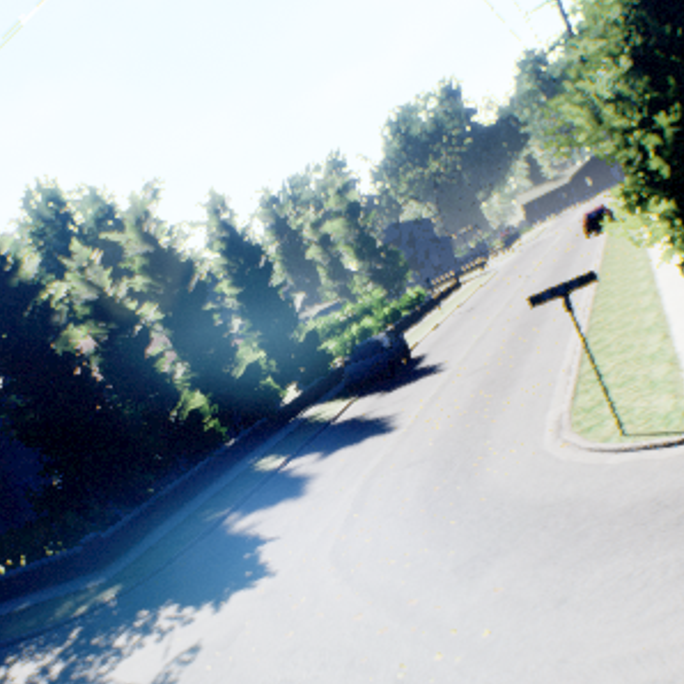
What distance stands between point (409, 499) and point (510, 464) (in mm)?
1875

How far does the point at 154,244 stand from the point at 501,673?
24613 mm

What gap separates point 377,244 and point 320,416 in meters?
56.1

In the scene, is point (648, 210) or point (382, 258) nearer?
point (648, 210)

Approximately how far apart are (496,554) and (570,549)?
1.03 meters

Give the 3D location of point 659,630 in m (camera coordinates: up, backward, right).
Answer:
(-2.53, -6.39, 2.74)

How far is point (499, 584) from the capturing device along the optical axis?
846cm

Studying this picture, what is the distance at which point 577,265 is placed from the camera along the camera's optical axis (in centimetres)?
3934

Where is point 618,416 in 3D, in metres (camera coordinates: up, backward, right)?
(-1.29, -12.30, 4.45)

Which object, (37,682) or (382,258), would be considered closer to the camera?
(37,682)

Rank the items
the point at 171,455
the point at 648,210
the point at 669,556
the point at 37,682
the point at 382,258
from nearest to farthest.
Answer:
1. the point at 669,556
2. the point at 648,210
3. the point at 37,682
4. the point at 171,455
5. the point at 382,258

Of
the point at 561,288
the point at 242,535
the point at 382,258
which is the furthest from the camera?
the point at 382,258

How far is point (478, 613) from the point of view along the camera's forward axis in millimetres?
7976

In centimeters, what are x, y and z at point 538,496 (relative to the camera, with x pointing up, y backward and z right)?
(-227, -1059, 277)

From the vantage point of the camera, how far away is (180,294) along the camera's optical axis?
28.7 metres

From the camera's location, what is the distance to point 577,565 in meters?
8.13

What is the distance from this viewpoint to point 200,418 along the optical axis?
81.8 feet

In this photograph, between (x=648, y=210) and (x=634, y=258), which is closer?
(x=648, y=210)

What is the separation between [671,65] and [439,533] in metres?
6.60

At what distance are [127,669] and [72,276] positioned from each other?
651 inches

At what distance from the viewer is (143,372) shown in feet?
82.7

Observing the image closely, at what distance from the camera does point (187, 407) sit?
25974 mm

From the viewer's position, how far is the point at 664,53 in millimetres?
9632
